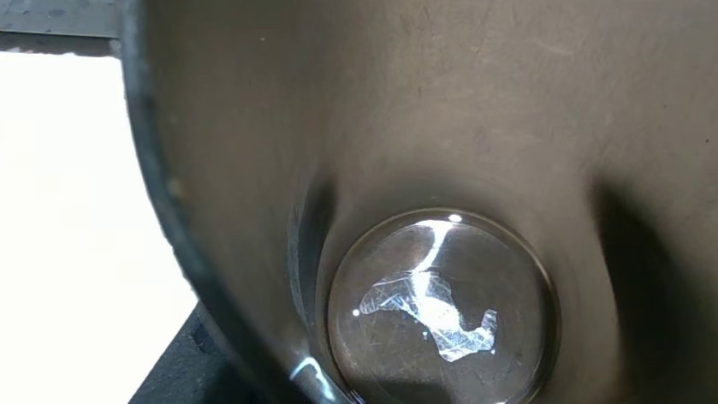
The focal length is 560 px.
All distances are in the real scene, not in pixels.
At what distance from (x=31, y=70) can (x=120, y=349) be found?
90 millimetres

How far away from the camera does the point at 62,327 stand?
0.457ft

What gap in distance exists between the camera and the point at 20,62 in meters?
0.17

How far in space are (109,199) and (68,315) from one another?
0.03 meters

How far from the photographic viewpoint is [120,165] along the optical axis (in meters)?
0.16

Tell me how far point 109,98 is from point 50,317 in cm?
6.4

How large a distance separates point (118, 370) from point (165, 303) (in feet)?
0.06

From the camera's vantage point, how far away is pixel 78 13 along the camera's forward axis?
0.16m

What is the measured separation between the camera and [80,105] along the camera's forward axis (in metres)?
0.17

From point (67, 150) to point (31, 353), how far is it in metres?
0.06

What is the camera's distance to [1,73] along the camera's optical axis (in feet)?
0.56

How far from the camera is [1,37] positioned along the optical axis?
0.17 metres

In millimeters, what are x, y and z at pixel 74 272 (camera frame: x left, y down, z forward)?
(70, 18, 145)

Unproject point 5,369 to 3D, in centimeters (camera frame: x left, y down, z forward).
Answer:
(8.1, 3.9, 13.5)

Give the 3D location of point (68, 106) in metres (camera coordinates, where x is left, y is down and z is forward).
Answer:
(0.082, -0.027, 0.167)

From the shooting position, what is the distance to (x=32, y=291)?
0.14 meters

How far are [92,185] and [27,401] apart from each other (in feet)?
0.18

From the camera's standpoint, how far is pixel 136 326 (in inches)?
5.47
